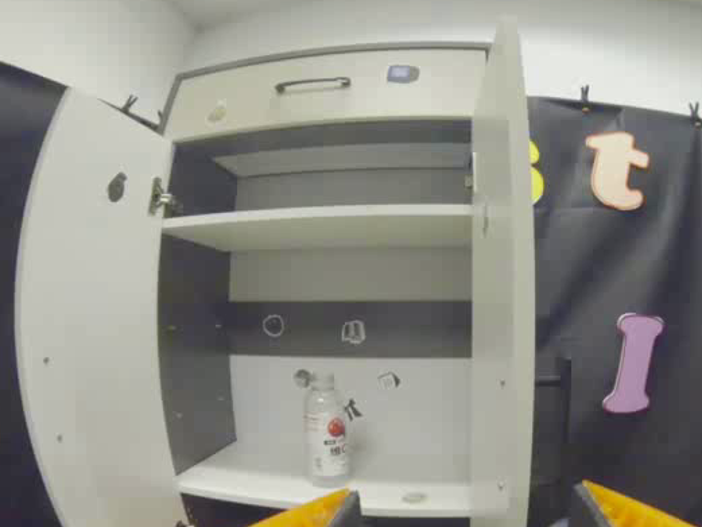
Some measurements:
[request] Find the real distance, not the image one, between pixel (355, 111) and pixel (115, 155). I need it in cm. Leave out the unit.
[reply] 35.6
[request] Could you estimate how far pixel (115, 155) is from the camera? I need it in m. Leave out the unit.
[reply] 0.508
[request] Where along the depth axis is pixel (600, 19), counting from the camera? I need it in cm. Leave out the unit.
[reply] 125.0
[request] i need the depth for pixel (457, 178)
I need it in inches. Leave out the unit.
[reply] 34.3
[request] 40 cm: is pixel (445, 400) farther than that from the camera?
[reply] yes
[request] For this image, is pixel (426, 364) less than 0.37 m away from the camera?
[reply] no
